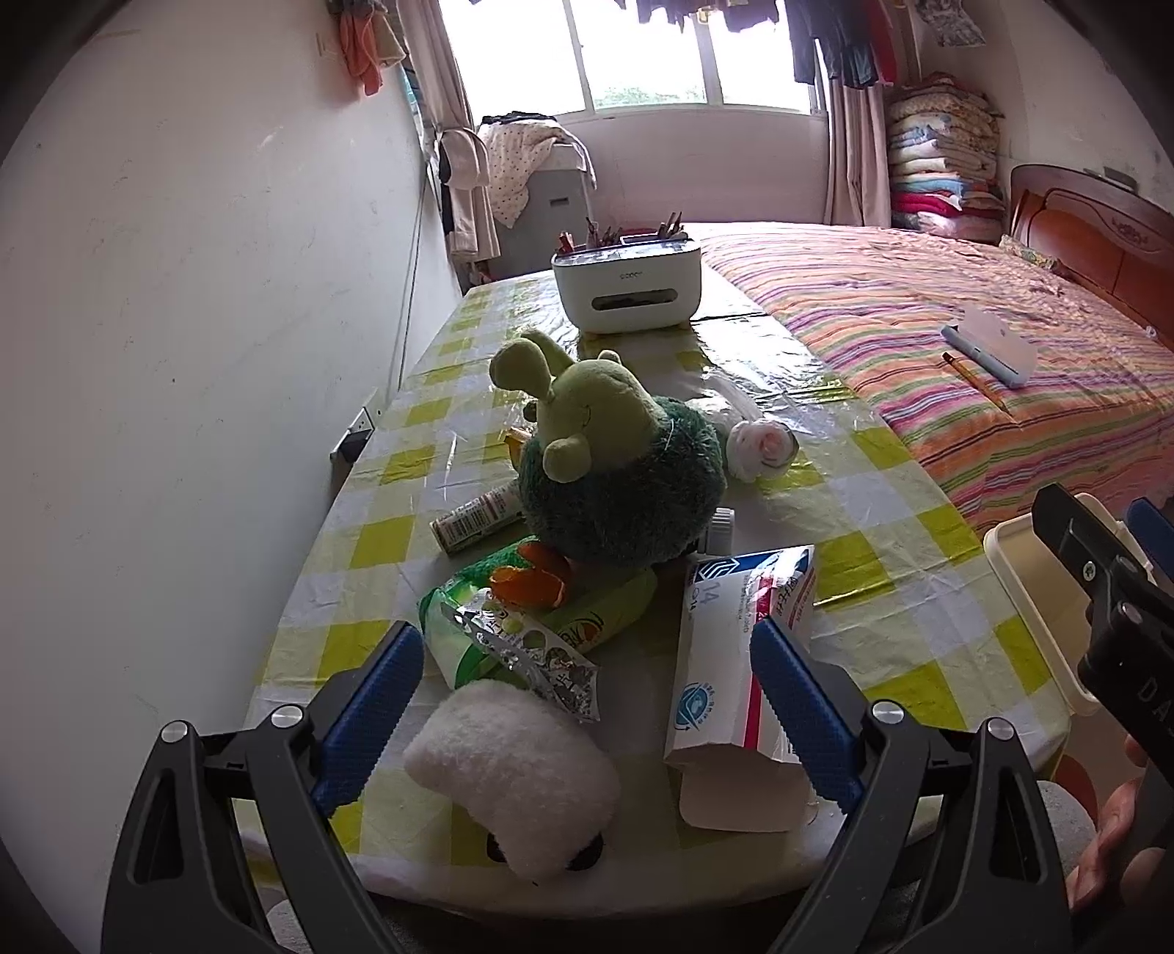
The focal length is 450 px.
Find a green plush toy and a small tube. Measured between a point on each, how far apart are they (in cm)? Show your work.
Green plush toy: at (617, 470), depth ≈ 20.3 cm
Small tube: at (478, 518), depth ≈ 32.5 cm
Difference in the image plane ≈ 9.8 cm
Depth difference = 32.5 − 20.3 = 12.2 cm
Straight-line distance = √(difference in the image plane² + depth difference²) = √(9.8² + 12.2²) = 15.6 cm
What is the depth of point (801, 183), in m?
2.089
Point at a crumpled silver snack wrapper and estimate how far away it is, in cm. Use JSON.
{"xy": [529, 654], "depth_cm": 21.3}
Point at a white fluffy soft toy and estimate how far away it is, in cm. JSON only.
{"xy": [514, 771], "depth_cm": 16.0}
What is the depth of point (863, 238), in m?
1.032
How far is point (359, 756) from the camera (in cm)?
7.3
